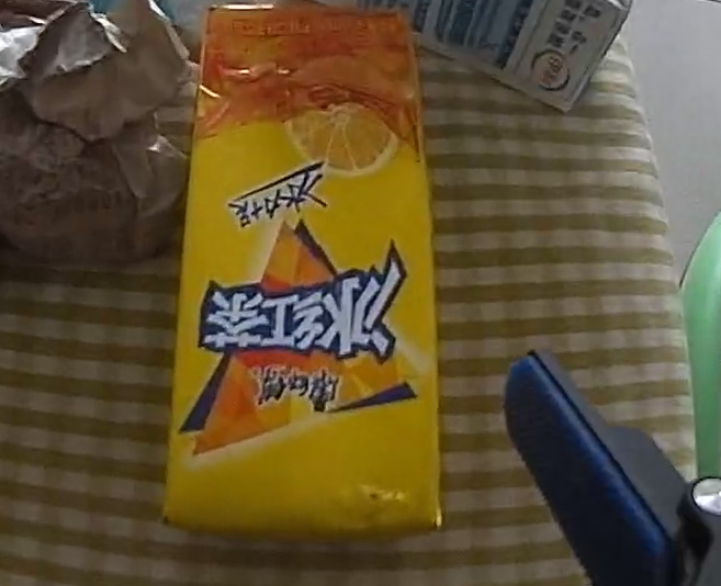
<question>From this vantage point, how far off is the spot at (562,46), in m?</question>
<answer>The camera is 0.183 m from the spot at (562,46).</answer>
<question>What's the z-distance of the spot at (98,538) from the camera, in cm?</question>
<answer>The camera is 15.4 cm from the spot at (98,538).</answer>
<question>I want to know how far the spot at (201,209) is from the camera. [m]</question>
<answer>Roughly 0.147 m.</answer>
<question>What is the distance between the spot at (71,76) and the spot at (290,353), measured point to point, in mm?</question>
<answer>It's about 79 mm.</answer>
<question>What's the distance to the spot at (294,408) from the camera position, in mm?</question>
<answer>The spot at (294,408) sits about 135 mm away.</answer>
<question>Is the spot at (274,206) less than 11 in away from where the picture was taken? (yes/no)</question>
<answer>Yes</answer>
